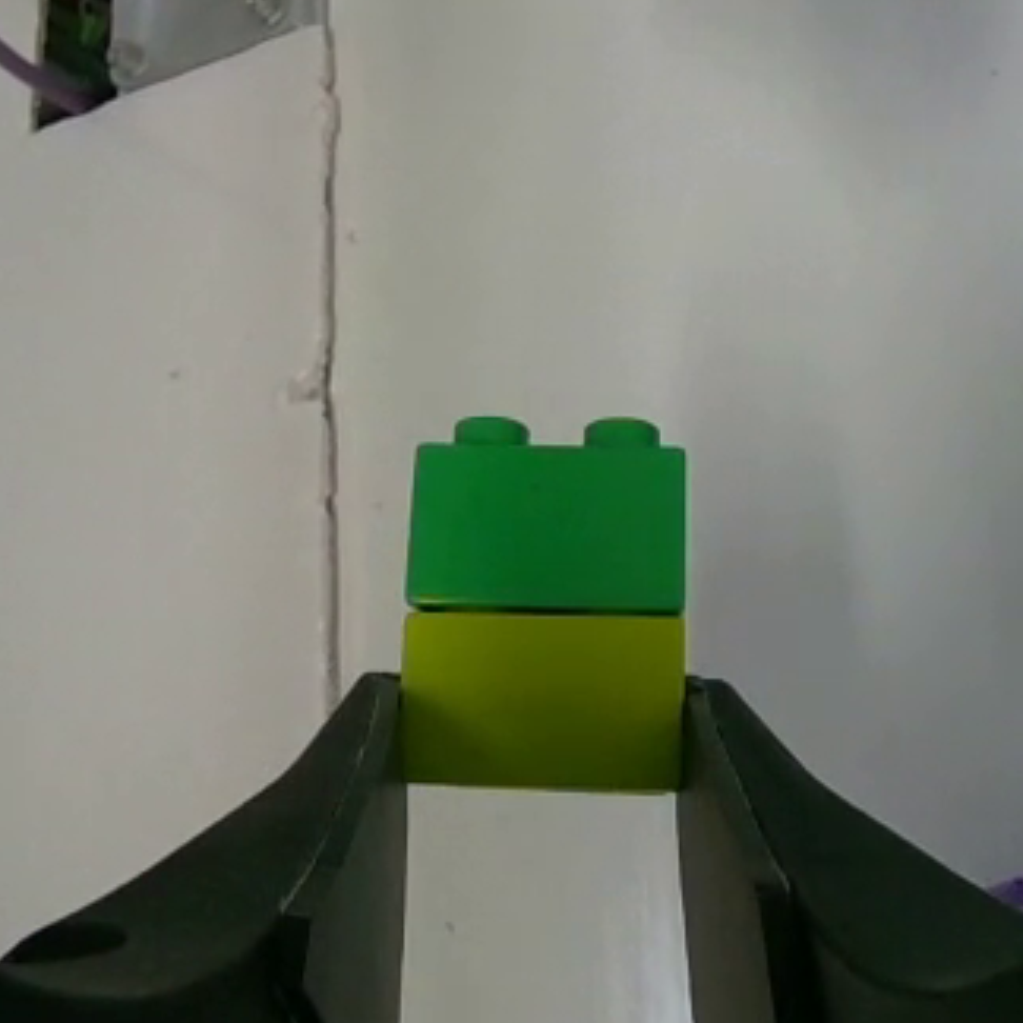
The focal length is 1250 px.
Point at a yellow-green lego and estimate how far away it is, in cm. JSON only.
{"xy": [516, 699], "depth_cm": 13.8}
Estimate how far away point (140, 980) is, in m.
0.065
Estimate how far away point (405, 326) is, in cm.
36.7
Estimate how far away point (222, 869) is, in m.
0.089
